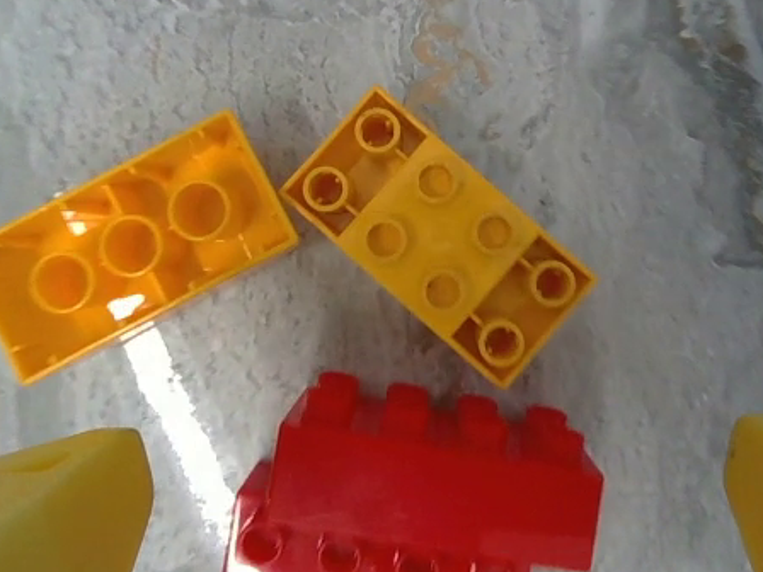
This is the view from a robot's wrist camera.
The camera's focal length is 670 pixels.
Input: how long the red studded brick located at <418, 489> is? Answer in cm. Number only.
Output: 6.3
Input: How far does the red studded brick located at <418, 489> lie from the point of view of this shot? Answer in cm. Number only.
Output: 12.6
